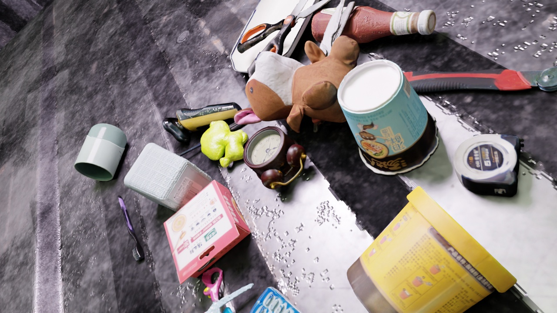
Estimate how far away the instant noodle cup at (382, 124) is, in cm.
50.0
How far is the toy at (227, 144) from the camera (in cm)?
70.5
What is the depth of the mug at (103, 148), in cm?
88.7
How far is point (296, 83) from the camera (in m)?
0.52
